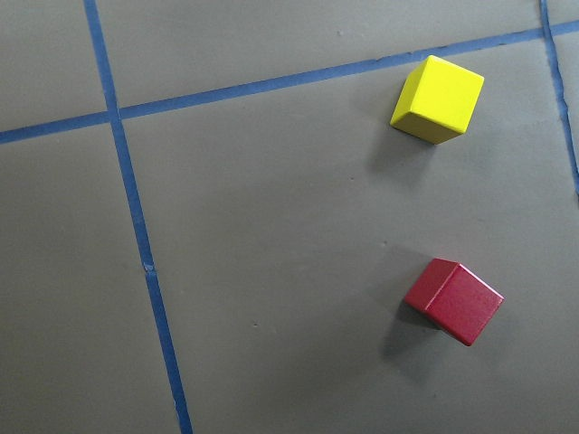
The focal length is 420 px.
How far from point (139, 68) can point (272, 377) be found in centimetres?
29.1

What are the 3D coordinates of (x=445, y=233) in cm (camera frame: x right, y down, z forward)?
(14.1, 1.3, 38.2)

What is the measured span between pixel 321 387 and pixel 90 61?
0.345 meters

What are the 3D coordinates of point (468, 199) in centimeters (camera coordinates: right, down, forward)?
(16.3, -1.8, 38.4)

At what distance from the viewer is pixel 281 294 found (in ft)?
1.212

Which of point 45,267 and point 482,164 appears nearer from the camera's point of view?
point 45,267

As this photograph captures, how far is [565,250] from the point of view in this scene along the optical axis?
392 millimetres

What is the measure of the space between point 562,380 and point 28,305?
1.581ft

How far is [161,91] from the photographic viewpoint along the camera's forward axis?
0.361 metres

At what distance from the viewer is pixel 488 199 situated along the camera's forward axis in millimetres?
386

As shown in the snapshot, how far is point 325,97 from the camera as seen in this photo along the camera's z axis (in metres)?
0.373

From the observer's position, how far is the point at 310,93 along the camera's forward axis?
37.2 centimetres

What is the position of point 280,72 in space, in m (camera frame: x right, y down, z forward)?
(-0.009, -0.129, 0.370)

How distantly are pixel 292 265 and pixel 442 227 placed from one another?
141 millimetres

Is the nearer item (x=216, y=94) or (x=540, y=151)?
(x=216, y=94)

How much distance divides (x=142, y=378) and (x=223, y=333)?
7.8cm

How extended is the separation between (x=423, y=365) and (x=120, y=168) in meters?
0.319

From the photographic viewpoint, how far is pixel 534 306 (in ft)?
1.278

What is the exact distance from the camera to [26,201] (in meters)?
0.351

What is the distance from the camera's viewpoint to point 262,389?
36.8cm

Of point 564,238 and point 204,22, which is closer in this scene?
point 204,22
